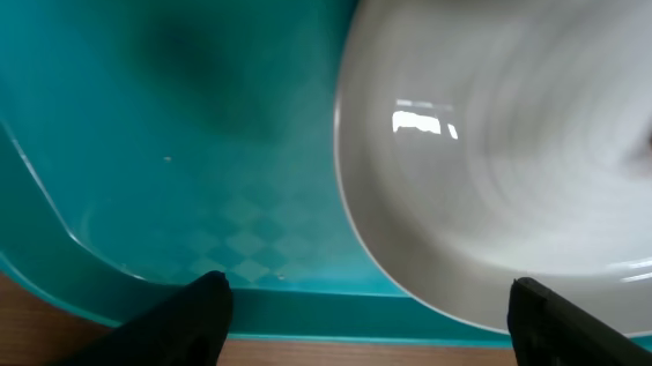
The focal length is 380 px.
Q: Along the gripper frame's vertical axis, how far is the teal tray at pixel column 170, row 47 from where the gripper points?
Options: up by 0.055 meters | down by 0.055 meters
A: up by 0.055 meters
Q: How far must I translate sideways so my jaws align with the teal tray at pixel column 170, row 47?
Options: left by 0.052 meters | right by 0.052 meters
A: left by 0.052 meters
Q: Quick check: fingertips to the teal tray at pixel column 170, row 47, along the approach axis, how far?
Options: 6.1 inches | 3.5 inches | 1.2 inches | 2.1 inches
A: 1.2 inches
